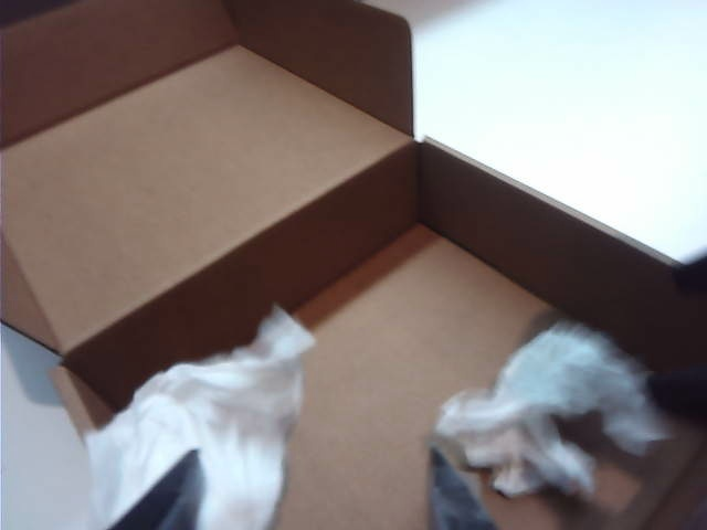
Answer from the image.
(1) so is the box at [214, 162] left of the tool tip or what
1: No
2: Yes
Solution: 2
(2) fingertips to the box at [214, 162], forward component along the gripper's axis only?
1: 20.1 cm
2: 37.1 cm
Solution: 1
